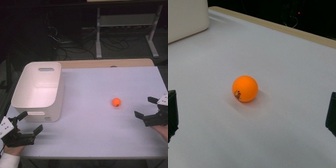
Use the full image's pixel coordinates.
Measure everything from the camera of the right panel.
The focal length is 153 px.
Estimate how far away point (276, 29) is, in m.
0.474
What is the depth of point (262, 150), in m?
0.178
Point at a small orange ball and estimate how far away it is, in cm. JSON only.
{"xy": [245, 88], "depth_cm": 21.9}
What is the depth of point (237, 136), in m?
0.193
